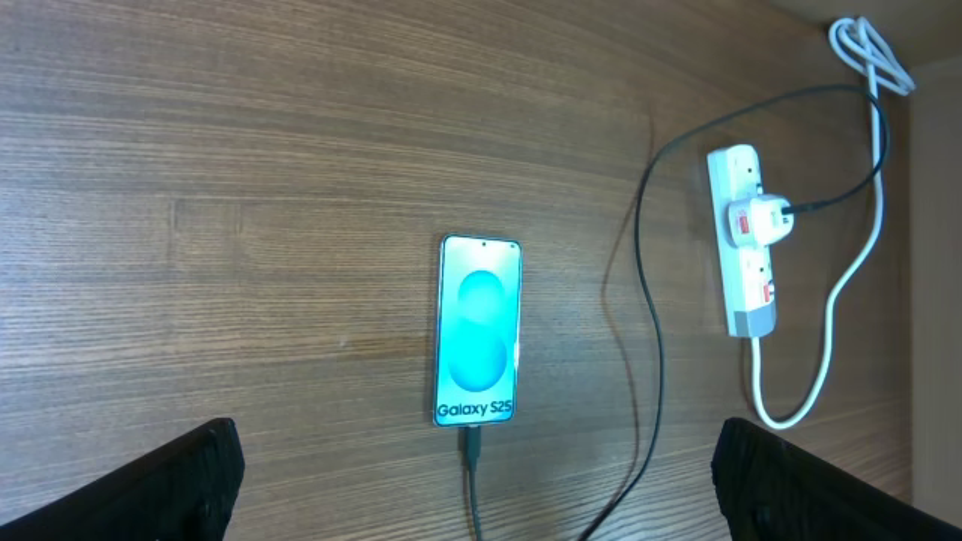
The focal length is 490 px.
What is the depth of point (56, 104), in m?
0.27
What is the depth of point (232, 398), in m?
0.31
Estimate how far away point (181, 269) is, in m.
0.30
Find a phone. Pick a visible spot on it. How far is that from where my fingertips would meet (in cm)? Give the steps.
Where the fingertips would meet: at (477, 444), depth ≈ 9.5 cm
Phone: at (478, 277), depth ≈ 38.2 cm
Forward = object depth - fingertip depth = 38.2 - 9.5 = 28.7 cm
Right of the fingertips ≈ -0.2 cm
Down from the fingertips ≈ -2.9 cm
Total distance = √(forward² + right² + down²) = √(28.7² + (-0.2)² + (-2.9)²) = 28.8 cm
